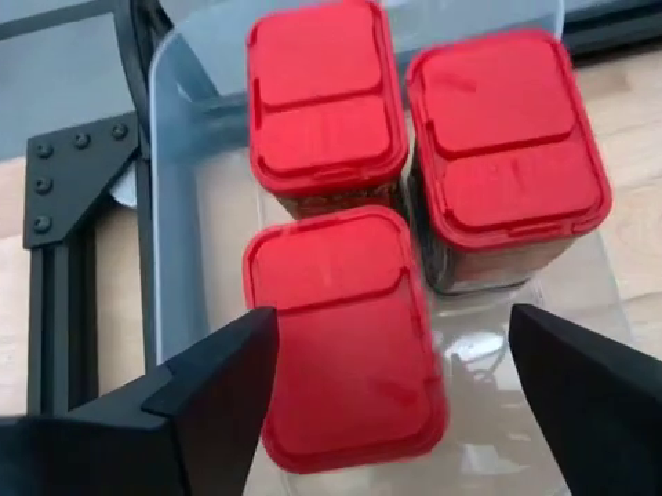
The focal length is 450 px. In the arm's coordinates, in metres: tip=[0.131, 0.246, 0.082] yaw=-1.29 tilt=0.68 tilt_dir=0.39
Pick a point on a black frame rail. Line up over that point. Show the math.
Black frame rail: pixel (69, 248)
Spot straight below the gripper: (388, 332)
Error right in the image ≈ -0.149 m
Error up in the image ≈ 0.052 m
Image right, in the arm's axes = (cos(yaw), sin(yaw)) = (cos(-1.29), sin(-1.29)) = (0.277, -0.961)
Image up, in the arm's axes = (-sin(yaw), cos(yaw)) = (0.961, 0.277)
Move = error right · image right + error up · image up = -0.149 · (0.277, -0.961) + 0.052 · (0.961, 0.277) = (0.009, 0.158) m
New position = tip + move = (0.131, 0.246) + (0.009, 0.158) = (0.140, 0.404) m
Distance to move = √(0.009² + 0.158²) = 0.158 m
Lined up before the move (within 0.02 m)? 0.158 ≥ 0.02, so no
